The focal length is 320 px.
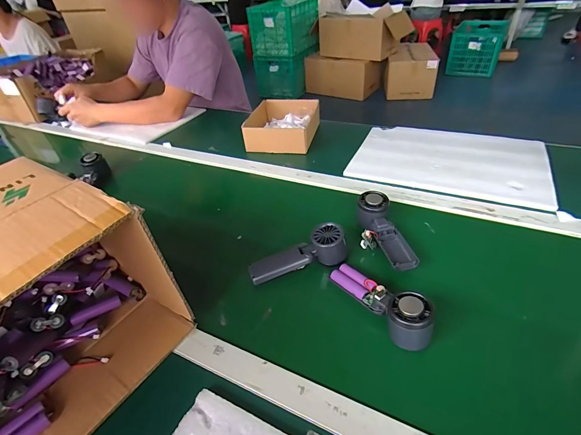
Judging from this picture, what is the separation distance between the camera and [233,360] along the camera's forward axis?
42.7 centimetres

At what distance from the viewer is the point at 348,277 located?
1.607ft

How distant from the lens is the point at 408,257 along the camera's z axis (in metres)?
0.509

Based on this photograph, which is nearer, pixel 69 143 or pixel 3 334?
pixel 3 334

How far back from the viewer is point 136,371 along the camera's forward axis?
41.8 centimetres

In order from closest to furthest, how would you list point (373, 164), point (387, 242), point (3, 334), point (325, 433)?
1. point (325, 433)
2. point (3, 334)
3. point (387, 242)
4. point (373, 164)

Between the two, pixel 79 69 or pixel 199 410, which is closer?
pixel 199 410

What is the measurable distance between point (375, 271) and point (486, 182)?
0.322 metres

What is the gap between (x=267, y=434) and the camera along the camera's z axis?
1.134 feet

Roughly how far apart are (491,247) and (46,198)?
656 millimetres

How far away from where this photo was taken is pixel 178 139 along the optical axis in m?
1.001

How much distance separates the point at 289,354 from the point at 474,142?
0.657 meters

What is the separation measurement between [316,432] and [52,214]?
36.2cm

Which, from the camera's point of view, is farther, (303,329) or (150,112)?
(150,112)

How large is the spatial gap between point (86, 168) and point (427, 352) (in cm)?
86.0

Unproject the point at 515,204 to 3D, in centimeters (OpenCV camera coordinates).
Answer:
(42.4, -2.5, 60.9)

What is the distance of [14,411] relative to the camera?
0.381 metres

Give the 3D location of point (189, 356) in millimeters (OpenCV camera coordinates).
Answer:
(-137, 188, 437)

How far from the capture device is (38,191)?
1.188 feet

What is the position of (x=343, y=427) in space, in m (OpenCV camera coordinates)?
(0.058, 0.231, 0.356)

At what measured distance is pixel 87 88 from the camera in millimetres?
1144

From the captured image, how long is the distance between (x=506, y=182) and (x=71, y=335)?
2.628 ft

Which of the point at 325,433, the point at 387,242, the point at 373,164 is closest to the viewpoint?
the point at 325,433
